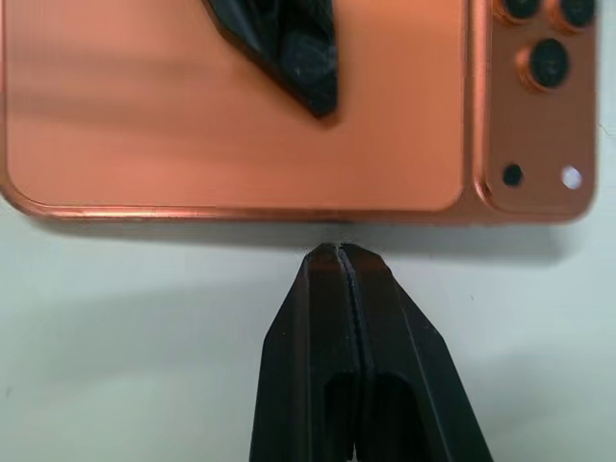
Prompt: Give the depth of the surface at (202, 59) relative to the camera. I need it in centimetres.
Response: 8.4 cm

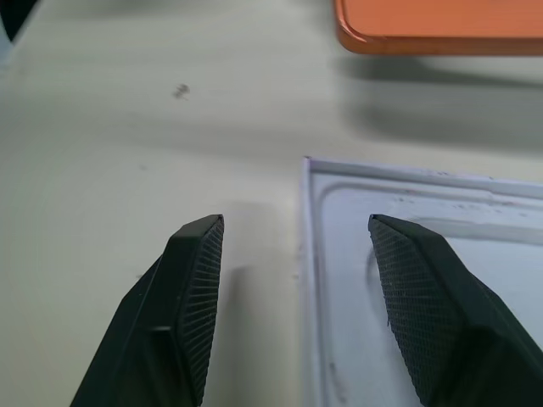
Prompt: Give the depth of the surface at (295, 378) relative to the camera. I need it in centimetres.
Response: 9.8 cm

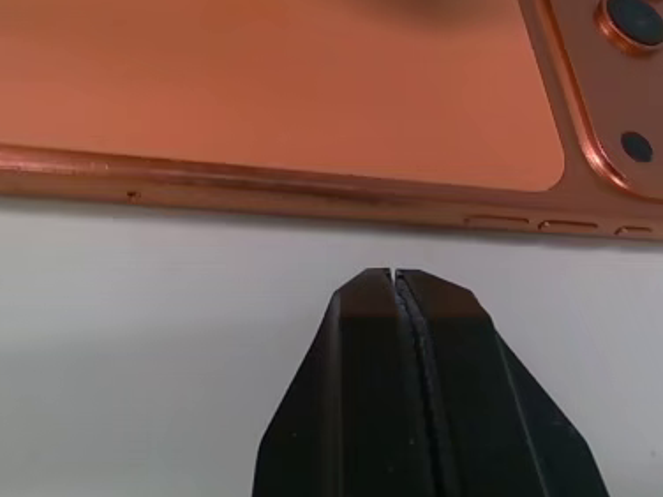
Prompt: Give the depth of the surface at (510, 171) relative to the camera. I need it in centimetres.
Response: 13.2 cm

